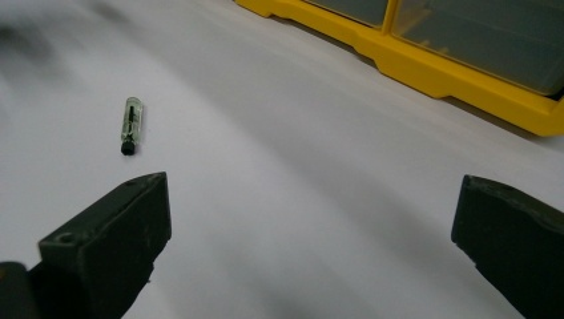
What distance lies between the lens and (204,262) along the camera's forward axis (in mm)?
146

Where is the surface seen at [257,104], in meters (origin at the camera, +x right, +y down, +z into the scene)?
(-0.018, -0.042, 0.219)

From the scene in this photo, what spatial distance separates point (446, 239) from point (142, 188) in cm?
14.3

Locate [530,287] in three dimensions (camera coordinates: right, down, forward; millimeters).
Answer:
(56, 29, 65)

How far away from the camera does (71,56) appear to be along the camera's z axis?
276 mm

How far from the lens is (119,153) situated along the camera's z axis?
7.66 inches

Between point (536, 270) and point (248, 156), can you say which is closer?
point (536, 270)

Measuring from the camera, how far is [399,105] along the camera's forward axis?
0.691ft

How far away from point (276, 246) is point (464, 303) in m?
0.089

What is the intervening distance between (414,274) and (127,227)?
0.127 metres

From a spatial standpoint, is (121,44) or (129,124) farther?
(121,44)

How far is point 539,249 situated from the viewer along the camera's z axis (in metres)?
0.062

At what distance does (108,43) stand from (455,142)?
0.323 metres

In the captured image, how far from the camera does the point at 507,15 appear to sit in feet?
0.547

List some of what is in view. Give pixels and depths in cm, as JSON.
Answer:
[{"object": "vial", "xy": [129, 124], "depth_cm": 20.3}]

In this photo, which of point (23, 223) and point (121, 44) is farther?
point (121, 44)

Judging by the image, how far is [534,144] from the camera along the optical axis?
182 millimetres

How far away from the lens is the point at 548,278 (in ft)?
0.202
